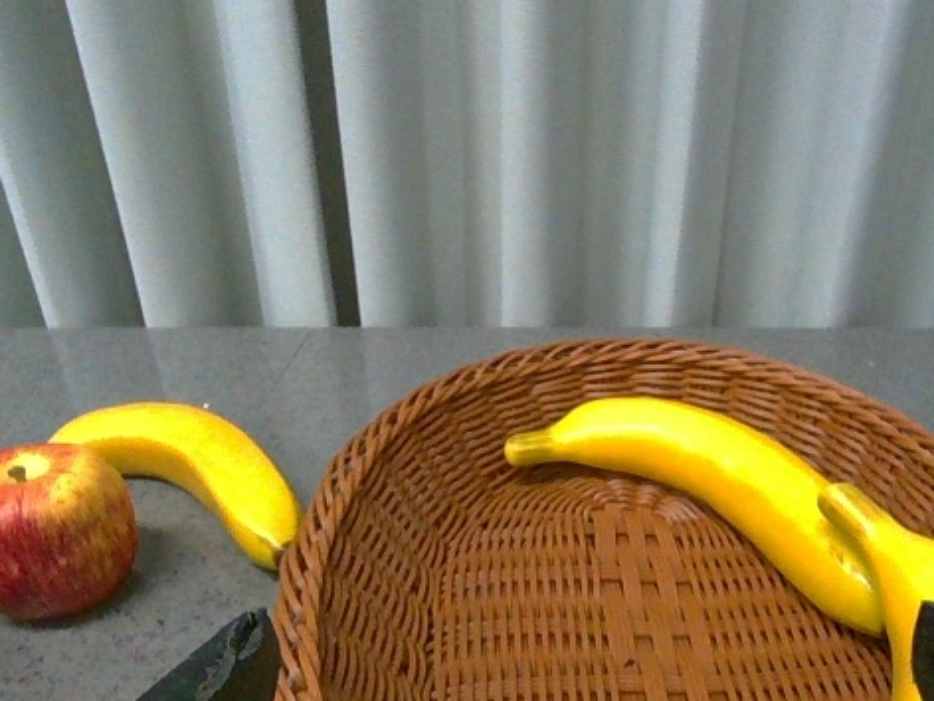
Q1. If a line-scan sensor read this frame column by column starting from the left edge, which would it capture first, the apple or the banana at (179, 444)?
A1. The apple

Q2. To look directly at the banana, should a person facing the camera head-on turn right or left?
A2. Right

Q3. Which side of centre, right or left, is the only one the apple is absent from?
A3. Right

